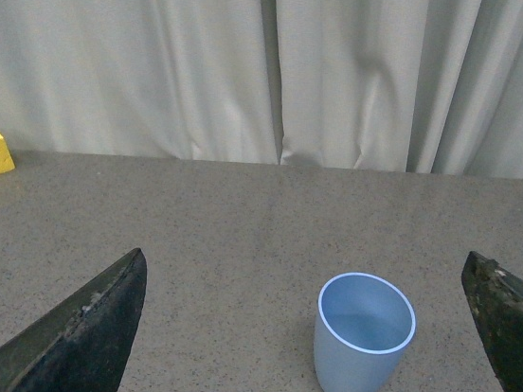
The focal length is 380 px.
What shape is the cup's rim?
Round
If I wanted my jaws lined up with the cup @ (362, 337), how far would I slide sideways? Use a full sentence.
The TCP must translate sideways to align with the cup @ (362, 337), by 8.3 cm to the right.
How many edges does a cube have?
A cube has 12 edges.
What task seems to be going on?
The gripper seems to be about to pick up a cup from a table.
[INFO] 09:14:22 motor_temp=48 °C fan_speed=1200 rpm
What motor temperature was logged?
48 °C
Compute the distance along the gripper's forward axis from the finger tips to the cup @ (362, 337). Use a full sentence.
To be level with the cup @ (362, 337), the gripper must still advance 16.6 cm.
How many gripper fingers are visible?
Two gripper fingers are visible.
